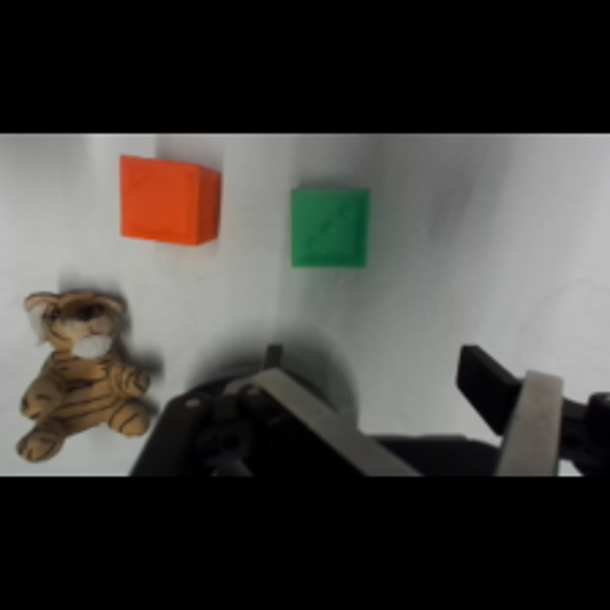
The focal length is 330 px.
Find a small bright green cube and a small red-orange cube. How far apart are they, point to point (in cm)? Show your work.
Small bright green cube: pixel (330, 227), depth ~ 22.1 cm
Small red-orange cube: pixel (170, 200), depth ~ 22.1 cm
Offset in the image plane ~ 11.0 cm
Depth offset = 22.1 - 22.1 = 0.0 cm
Straight-line distance = sqrt(offset in the image plane**2 + depth offset**2) = sqrt(11.0**2 + 0.0**2) = 11.0 cm
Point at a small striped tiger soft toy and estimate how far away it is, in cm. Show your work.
Position in the image: (80, 374)
Edge pixels: (84, 290), (84, 431)
Size in pixels = 431 - 290 = 141 px
True size ~ 11.9 cm
Distance from the camera = focal length * true size / size in pixels = 330 * 11.9 / 141 = 27.9 cm
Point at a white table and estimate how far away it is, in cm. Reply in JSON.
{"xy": [464, 191], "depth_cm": 26.2}
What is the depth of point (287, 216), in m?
0.269
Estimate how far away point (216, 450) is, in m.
0.097
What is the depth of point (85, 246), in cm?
27.9
